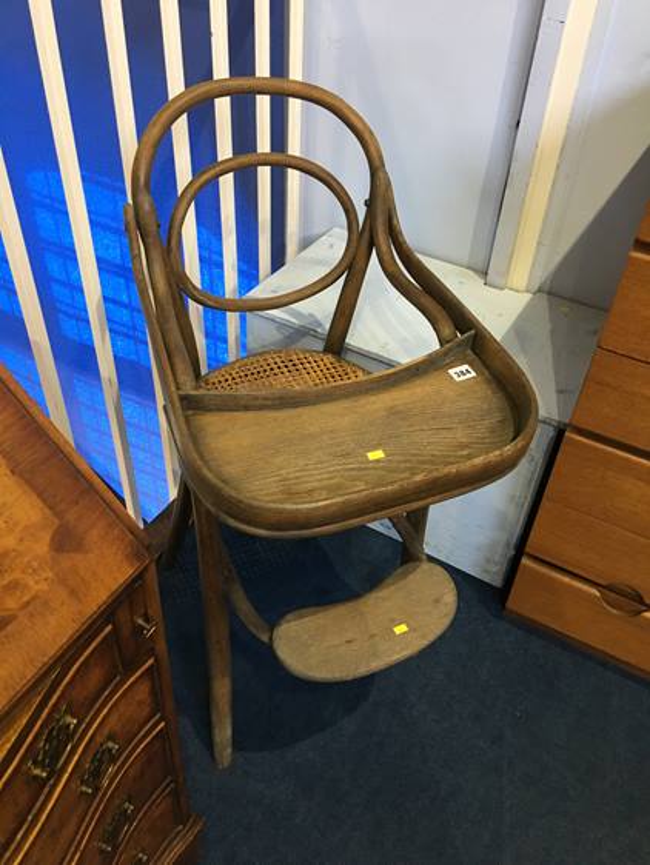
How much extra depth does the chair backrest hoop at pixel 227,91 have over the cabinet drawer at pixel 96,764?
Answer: Approximately 29 centimeters
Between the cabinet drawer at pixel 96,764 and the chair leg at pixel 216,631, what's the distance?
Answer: Approximately 39 centimeters
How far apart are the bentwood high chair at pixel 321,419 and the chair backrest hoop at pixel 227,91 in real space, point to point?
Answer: Approximately 51 centimeters
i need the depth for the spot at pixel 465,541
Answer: Approximately 214 centimeters
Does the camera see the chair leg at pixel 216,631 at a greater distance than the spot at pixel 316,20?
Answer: Nope
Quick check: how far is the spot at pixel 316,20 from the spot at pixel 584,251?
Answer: Approximately 62 centimeters
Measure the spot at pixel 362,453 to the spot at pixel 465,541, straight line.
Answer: Approximately 71 centimeters
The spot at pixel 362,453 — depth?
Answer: Approximately 148 centimeters
